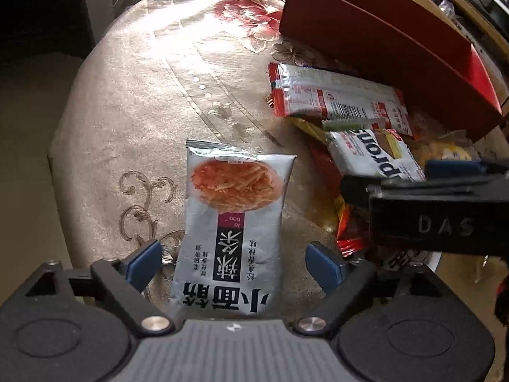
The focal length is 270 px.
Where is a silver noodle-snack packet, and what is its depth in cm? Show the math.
Position in the image: (227, 267)
Opposite edges: (185, 228), (278, 238)
Size in pixels = √((278 − 185)² + (238 − 228)²) = 94 px
Real size ≈ 4.9 cm
Distance from the camera = focal length × real size ÷ size in pixels = 270 × 4.9 ÷ 94 = 14.1 cm
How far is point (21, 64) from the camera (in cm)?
41.4
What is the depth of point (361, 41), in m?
0.211
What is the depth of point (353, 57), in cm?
23.1
